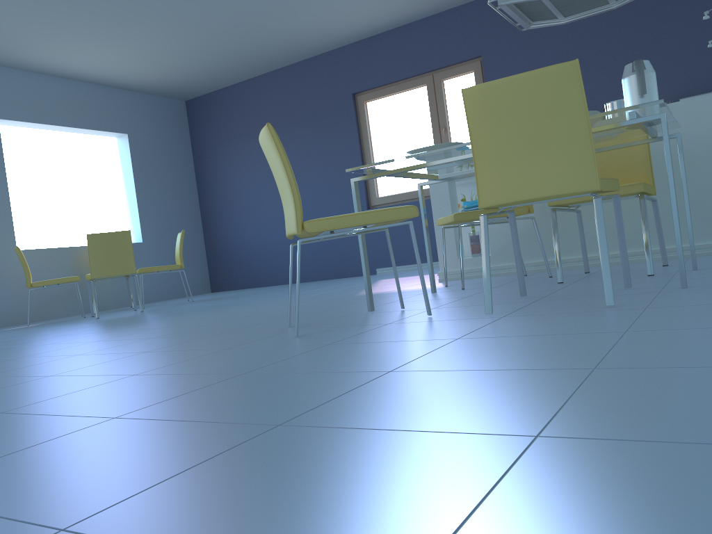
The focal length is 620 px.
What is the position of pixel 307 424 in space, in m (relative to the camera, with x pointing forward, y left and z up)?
(0.91, 0.07, -0.23)

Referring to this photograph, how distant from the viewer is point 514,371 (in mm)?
1079

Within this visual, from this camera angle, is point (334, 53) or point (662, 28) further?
point (334, 53)

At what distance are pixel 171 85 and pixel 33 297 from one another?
2.90 meters

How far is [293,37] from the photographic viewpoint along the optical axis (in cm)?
622

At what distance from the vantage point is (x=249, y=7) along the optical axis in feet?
17.7

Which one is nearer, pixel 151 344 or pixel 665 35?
pixel 151 344

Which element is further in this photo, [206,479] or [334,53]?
[334,53]

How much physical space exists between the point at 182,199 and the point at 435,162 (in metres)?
5.98

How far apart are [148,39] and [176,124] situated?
6.77 ft

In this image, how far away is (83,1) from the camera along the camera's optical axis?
485cm

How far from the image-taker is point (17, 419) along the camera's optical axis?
1238 millimetres

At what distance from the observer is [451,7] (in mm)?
5996

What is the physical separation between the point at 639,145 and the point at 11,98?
5757 mm

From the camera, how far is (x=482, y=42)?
588 cm

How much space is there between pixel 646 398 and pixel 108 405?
39.3 inches

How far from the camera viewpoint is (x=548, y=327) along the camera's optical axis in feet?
4.96

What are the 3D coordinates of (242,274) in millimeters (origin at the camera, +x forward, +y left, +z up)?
(7706, 1421, -91)

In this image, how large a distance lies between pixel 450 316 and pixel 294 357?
0.63 metres

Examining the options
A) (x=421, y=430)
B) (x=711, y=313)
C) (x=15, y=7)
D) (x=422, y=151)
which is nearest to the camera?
(x=421, y=430)

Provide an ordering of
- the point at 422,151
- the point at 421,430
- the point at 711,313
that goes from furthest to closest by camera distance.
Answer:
the point at 422,151 → the point at 711,313 → the point at 421,430

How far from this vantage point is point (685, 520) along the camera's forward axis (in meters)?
0.48

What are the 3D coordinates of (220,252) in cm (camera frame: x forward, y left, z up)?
(787, 173, 18)
